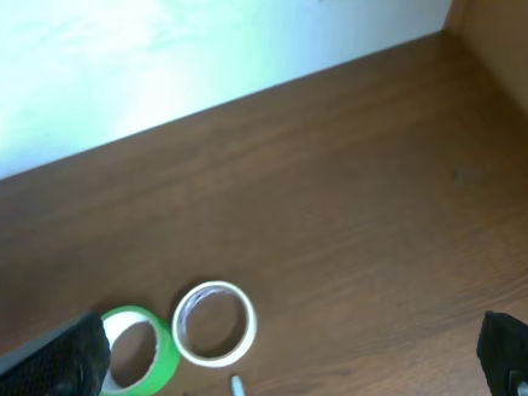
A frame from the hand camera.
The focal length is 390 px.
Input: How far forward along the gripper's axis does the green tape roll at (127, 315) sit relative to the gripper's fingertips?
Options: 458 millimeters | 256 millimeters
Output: 256 millimeters
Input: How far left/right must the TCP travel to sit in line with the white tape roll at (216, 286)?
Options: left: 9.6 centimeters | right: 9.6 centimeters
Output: left: 9.6 centimeters
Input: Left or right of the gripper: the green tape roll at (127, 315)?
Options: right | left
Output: left
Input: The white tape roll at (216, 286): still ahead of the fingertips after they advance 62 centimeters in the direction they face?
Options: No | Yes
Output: No
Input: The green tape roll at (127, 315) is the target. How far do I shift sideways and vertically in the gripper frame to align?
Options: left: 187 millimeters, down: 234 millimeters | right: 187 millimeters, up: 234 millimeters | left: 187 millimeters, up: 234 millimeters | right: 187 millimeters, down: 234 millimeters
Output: left: 187 millimeters, down: 234 millimeters
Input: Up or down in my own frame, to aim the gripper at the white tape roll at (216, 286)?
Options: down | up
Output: down
